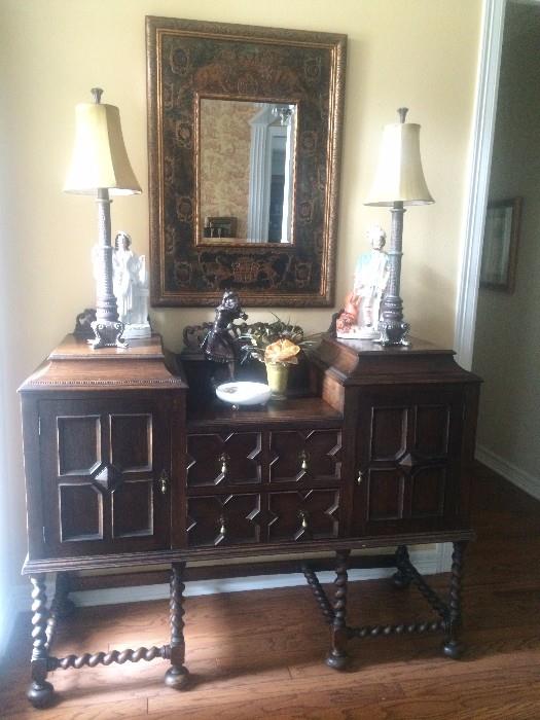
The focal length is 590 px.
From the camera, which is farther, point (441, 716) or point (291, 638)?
point (291, 638)

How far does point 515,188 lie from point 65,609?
10.7 feet

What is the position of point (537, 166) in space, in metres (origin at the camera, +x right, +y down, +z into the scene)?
(1.53, -1.11, 3.36)

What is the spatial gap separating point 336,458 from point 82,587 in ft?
3.65

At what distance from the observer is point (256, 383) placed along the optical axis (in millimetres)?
2049

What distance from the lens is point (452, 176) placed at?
2.32 m

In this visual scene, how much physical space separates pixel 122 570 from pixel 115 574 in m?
0.13

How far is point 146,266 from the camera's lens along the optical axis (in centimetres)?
211

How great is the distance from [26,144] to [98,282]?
0.57m

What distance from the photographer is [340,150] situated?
2.18 metres

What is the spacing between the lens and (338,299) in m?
2.32

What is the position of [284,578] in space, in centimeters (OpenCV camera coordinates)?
(6, 92, 248)

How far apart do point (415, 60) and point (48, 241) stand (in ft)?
4.92

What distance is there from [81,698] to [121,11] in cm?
223

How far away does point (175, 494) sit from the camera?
177 cm

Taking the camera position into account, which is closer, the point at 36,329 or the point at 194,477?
the point at 194,477

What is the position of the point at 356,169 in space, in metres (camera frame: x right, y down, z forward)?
(0.33, -0.72, 2.23)

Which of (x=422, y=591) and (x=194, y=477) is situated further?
(x=422, y=591)

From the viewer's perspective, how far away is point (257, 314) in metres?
2.27

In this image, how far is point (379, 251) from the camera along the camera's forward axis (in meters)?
2.13

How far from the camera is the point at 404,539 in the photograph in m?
1.94
